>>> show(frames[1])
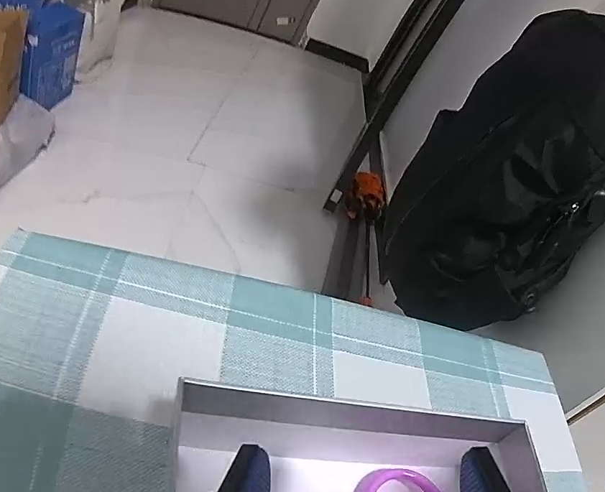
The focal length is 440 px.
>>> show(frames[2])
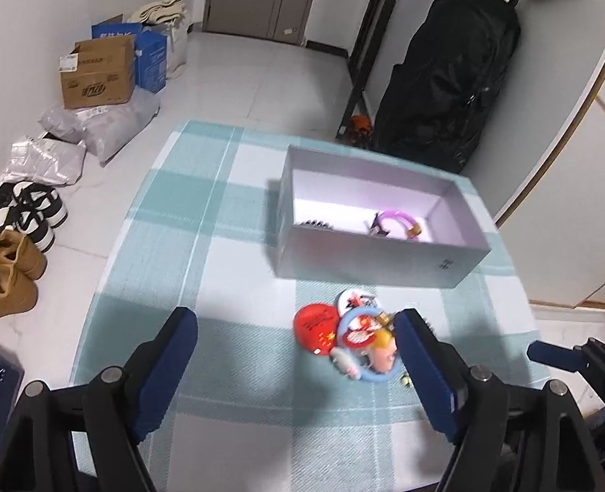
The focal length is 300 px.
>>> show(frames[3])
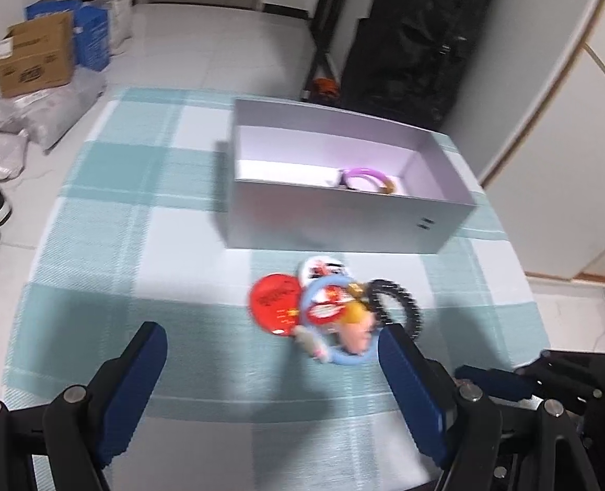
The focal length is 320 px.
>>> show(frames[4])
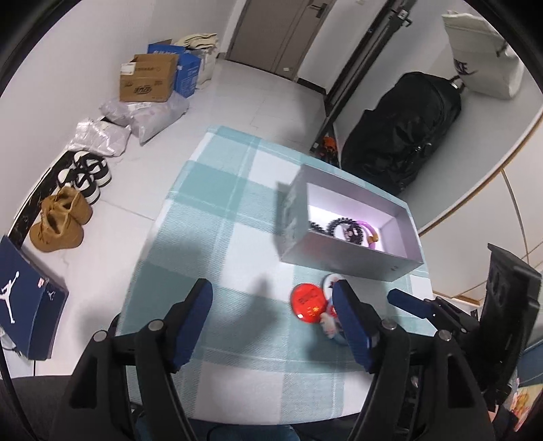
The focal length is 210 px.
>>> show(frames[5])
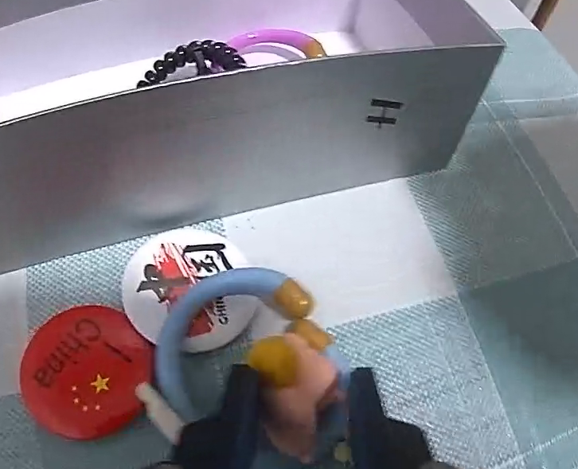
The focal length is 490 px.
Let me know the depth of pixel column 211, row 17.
20.0 centimetres
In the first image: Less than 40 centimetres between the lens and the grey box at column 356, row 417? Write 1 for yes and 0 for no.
1
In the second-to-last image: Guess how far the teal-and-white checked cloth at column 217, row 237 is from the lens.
20.9 centimetres
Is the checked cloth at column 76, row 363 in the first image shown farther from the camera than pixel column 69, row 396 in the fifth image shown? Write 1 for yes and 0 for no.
1
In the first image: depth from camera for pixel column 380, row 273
97.5 centimetres
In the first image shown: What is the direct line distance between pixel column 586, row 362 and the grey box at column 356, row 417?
35.2 centimetres
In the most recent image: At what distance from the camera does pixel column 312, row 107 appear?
13.5 centimetres
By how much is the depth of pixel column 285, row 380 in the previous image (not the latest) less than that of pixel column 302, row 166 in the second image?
11.3 centimetres
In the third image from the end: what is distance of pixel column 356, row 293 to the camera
20.6 centimetres
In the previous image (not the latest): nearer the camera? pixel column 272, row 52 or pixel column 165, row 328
Pixel column 165, row 328
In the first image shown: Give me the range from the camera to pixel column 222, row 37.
197.2 centimetres
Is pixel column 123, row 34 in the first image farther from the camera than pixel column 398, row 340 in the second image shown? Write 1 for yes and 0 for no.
1
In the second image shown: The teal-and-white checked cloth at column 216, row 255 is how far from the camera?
23.5 centimetres
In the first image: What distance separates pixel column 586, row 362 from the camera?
39.4 centimetres
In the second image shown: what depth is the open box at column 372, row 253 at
21.7 centimetres
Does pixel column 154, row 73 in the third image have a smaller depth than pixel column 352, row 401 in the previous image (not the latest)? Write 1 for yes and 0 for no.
0
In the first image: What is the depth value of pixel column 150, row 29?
181.0 centimetres
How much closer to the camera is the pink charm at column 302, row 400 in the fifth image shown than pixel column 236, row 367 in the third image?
6.2 centimetres
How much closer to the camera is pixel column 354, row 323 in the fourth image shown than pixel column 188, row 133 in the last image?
4.8 centimetres
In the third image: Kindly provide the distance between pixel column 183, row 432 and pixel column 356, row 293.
13.5 centimetres
